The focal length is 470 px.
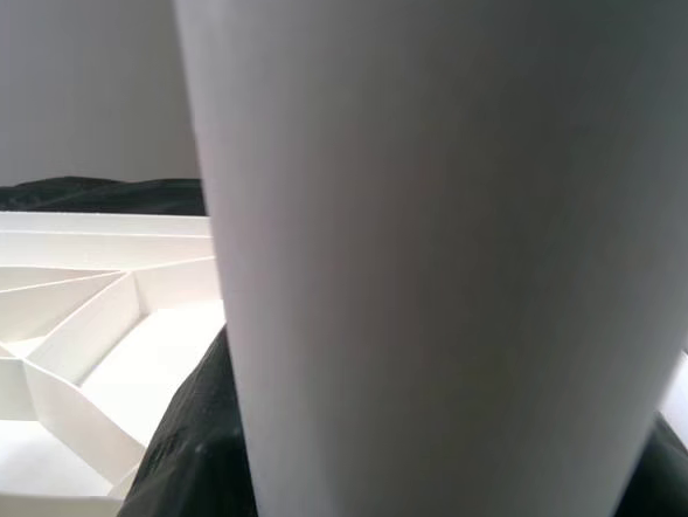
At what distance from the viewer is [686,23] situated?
0.038 m

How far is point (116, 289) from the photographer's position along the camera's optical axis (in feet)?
0.917

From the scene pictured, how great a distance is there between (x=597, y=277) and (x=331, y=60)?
0.105ft

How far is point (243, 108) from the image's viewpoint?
44mm

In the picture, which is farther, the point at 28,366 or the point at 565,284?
the point at 28,366

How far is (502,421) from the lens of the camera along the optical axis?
51 mm

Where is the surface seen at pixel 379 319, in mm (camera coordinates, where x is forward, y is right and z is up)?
(47, 3, -6)

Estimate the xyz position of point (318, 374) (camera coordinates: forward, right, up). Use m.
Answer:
(0.051, -0.003, -0.012)

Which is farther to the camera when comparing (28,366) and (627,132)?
(28,366)

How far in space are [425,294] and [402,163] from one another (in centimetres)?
1.3

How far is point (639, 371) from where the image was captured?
0.053 metres

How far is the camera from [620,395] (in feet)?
0.174

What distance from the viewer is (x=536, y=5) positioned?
37mm

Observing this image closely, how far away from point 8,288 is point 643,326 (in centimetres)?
33.3

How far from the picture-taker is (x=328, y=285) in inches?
1.86

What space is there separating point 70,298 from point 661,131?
300 mm

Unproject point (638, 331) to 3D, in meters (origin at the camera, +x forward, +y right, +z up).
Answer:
(0.050, 0.031, -0.008)

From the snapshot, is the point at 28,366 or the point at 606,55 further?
the point at 28,366

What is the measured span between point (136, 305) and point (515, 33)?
0.958 feet

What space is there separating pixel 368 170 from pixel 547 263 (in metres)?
0.019

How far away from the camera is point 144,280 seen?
0.295 m
